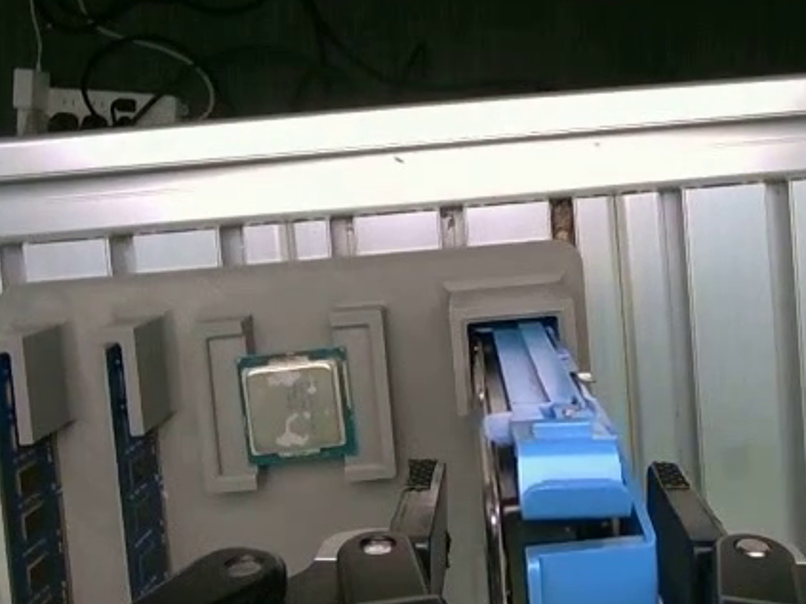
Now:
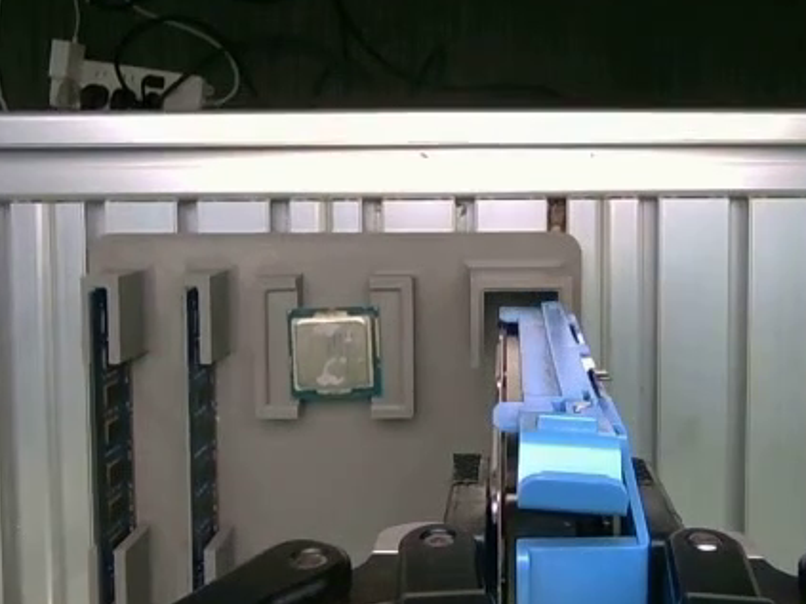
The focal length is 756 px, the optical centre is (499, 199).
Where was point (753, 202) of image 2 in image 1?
[793, 186]
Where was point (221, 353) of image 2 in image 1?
[161, 417]
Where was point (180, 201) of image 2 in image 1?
[112, 236]
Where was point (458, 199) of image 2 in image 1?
[443, 208]
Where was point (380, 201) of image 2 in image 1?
[350, 218]
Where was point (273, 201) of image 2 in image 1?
[223, 228]
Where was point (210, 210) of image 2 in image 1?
[149, 245]
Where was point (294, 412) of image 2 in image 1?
[253, 482]
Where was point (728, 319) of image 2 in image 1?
[773, 324]
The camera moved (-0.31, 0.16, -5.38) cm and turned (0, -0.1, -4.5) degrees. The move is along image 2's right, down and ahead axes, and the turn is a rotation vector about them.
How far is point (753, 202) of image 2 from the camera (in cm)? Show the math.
In image 1: (793, 186)
Lens distortion: small
Without the rotation = (793, 186) rotated by (0, 0.1, 4.5) degrees = (795, 209)
Disparity in x = 795 − 753 = 42 px
Pixels from centre = 795 − 499 = 296 px
Depth = (focal length × move right − pixels from centre × move ahead) ÷ disparity = (756 × (-0.31) − 296 × (-5.38)) ÷ 42 = (-234.36 − (-1592.48)) ÷ 42 = 1358.12 ÷ 42 = 32.3 cm
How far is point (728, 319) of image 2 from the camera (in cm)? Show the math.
In image 1: (773, 324)
Lens distortion: small
Without the rotation = (773, 324) rotated by (0, 0.1, 4.5) degrees = (764, 345)
Disparity in x = 764 − 728 = 36 px
Pixels from centre = 764 − 499 = 265 px
Depth = (focal length × move right − pixels from centre × move ahead) ÷ disparity = (756 × (-0.31) − 265 × (-5.38)) ÷ 36 = (-234.36 − (-1425.7)) ÷ 36 = 1191.34 ÷ 36 = 33.1 cm
